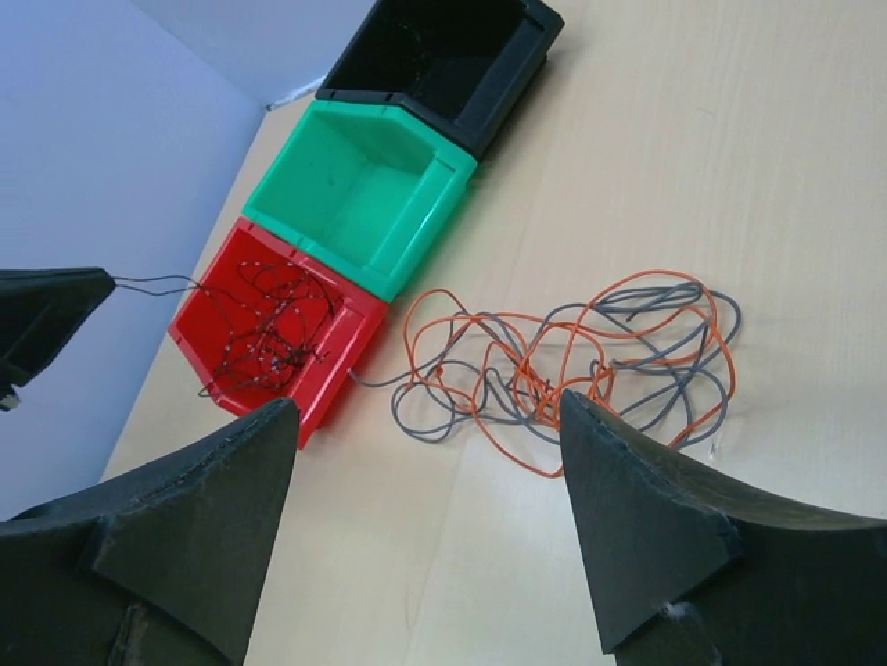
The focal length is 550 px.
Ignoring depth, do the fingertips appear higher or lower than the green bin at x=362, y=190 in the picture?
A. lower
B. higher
A.
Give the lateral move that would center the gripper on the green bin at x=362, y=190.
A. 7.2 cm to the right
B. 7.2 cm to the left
B.
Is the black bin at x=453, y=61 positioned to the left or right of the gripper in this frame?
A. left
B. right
B.
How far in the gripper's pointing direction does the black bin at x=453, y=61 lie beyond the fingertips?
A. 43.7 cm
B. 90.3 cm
A.
